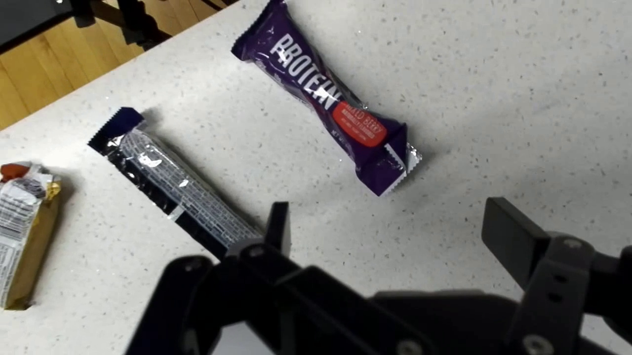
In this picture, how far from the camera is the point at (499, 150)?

0.259 m

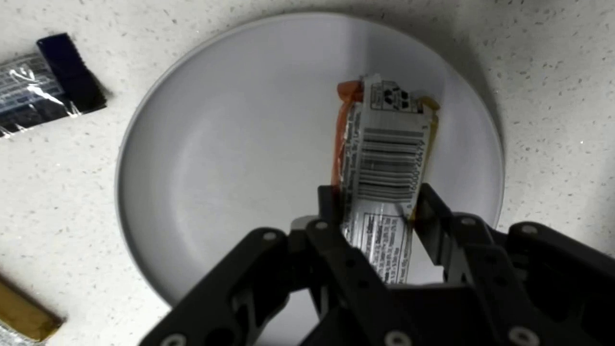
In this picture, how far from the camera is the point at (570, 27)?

0.220 m

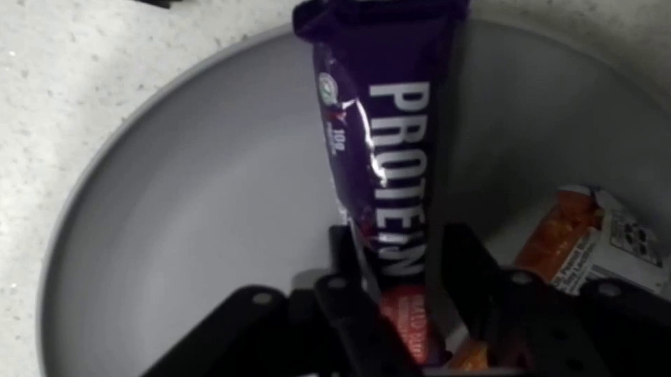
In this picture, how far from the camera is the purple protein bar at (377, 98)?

0.143 m

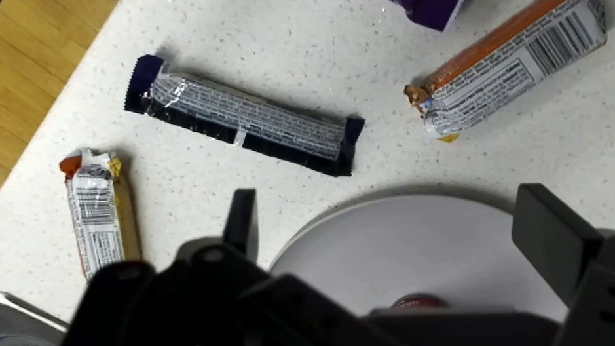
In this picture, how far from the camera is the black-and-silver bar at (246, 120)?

0.318 m

